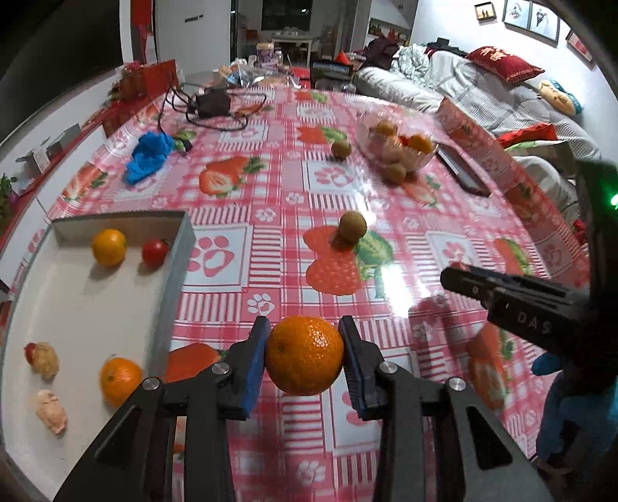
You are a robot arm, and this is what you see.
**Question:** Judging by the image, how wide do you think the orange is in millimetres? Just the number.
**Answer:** 32

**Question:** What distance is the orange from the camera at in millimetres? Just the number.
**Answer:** 85

